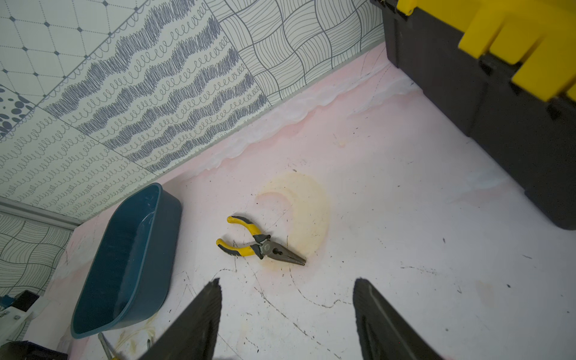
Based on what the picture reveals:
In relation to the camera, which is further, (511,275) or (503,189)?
(503,189)

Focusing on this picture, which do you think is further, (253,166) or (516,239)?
(253,166)

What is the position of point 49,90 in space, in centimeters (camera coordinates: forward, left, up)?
(40.5, 47.4, 16.1)

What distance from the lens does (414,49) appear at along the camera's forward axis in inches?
11.04

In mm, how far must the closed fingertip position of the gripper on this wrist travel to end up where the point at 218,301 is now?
32

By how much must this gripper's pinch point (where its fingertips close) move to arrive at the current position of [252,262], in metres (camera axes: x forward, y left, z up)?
(0.215, 0.050, -0.072)

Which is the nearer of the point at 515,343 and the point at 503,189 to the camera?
the point at 515,343

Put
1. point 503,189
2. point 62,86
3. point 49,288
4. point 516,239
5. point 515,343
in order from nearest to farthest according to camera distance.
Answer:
point 515,343
point 516,239
point 503,189
point 62,86
point 49,288

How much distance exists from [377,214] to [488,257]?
10.4 cm

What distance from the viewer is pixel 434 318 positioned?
191mm

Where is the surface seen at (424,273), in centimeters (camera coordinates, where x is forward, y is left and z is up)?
(21.0, -14.5, -9.5)

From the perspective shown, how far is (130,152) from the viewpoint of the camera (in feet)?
1.792

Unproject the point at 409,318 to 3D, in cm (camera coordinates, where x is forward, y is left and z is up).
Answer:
(19.9, -12.3, -13.1)

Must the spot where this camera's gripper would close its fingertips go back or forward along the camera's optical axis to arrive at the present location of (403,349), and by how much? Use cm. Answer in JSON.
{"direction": "back", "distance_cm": 3.7}

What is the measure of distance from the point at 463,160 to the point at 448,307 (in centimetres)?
15.4

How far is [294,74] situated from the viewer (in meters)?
0.466

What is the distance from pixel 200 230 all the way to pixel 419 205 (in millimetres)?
369

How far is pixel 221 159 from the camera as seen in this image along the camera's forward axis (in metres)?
0.482

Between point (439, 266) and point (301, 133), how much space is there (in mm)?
281

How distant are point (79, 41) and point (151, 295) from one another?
17.01 inches

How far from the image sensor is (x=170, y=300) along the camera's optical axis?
0.349 metres

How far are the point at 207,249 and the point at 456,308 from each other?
34.8 centimetres

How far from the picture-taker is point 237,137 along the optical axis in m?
0.492

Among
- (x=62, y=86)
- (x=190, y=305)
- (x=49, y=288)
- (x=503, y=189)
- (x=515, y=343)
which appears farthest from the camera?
(x=49, y=288)

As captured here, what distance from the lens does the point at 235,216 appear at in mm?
356

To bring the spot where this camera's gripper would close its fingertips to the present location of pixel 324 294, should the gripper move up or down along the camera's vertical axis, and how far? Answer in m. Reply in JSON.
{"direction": "down", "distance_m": 0.082}

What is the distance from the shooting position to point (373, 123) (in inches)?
12.97
